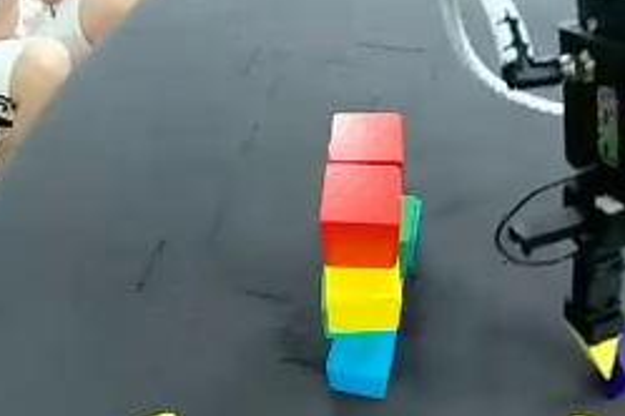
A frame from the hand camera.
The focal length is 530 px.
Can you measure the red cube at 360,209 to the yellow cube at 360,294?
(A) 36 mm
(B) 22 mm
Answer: (A)
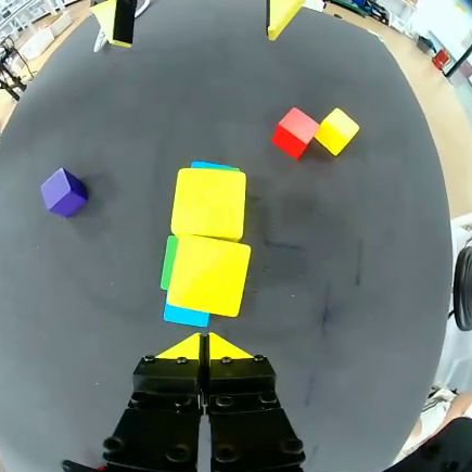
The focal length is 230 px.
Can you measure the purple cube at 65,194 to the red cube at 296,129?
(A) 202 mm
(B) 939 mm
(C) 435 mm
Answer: (A)
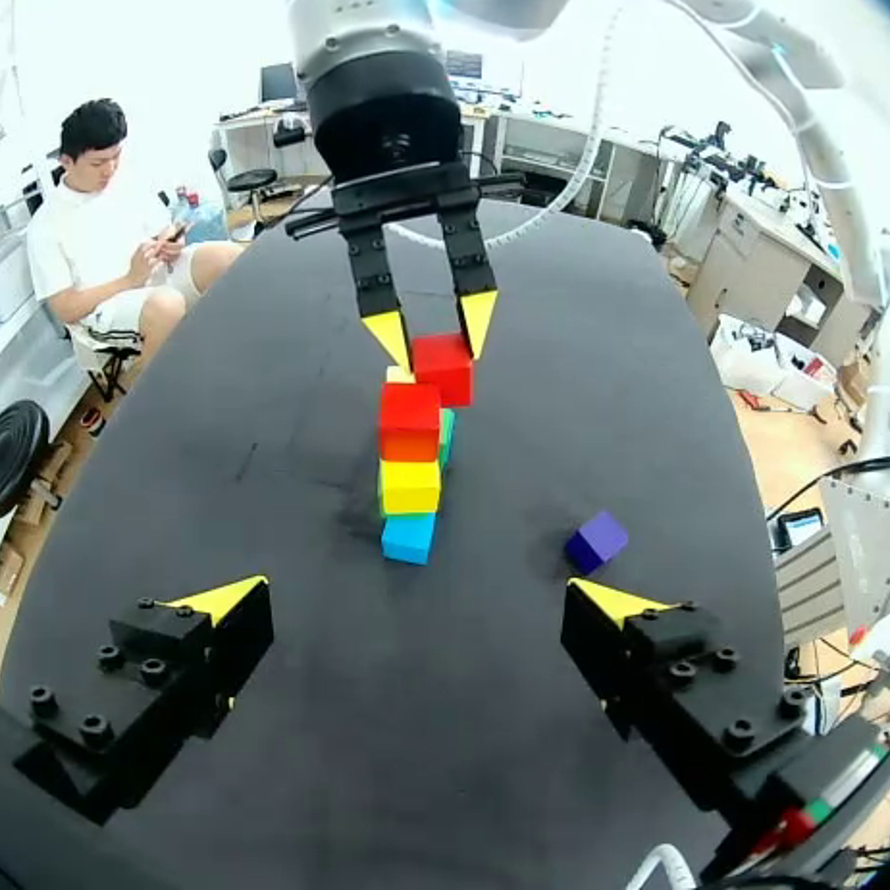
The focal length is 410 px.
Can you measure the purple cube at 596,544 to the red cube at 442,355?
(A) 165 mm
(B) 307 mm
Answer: (A)
